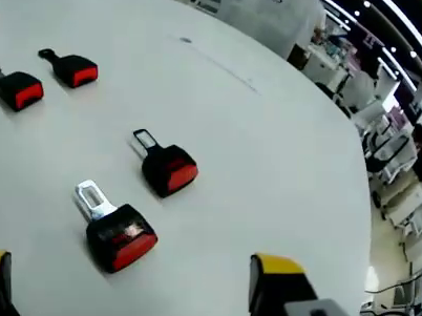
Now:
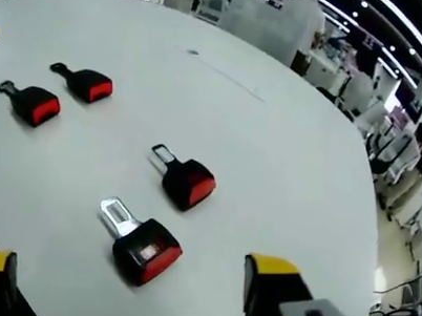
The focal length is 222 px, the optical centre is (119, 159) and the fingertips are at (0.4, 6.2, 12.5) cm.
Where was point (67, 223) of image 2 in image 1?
[44, 208]
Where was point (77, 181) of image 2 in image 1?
[56, 166]
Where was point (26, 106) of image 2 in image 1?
[10, 91]
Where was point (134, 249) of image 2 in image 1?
[106, 235]
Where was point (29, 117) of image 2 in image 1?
[13, 101]
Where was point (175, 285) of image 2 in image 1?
[151, 274]
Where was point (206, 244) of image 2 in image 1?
[185, 233]
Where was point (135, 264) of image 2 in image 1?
[108, 250]
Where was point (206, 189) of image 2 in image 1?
[187, 176]
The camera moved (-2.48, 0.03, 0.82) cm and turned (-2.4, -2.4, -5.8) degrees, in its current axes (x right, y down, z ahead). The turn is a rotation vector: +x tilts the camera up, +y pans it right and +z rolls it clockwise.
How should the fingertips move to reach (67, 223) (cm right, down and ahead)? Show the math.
In image 1: (44, 208)
Lens distortion: too large to triangulate
Depth ≈ 20.9 cm
Right of the camera ≈ -5.1 cm
Down from the camera ≈ 6.3 cm
Offset = (right, down, depth) - fingertips = (-5.1, 6.3, 20.9) - (0.4, 6.2, 12.5) = (-5.5, 0.1, 8.4) cm
Would closing now pinch that exact spot? no
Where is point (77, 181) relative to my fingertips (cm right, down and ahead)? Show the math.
In image 1: (56, 166)
Lens distortion: too large to triangulate
Depth ≈ 24.4 cm
Right of the camera = (x - centre x) * depth / focal length = (77 - 119) * 24.4 / 222 = -4.6 cm
Down from the camera = (y - centre y) * depth / focal length = (181 - 159) * 24.4 / 222 = 2.4 cm
Offset = (right, down, depth) - fingertips = (-4.6, 2.4, 24.4) - (0.4, 6.2, 12.5) = (-5.0, -3.8, 11.9) cm
Would closing now pinch that exact spot? no
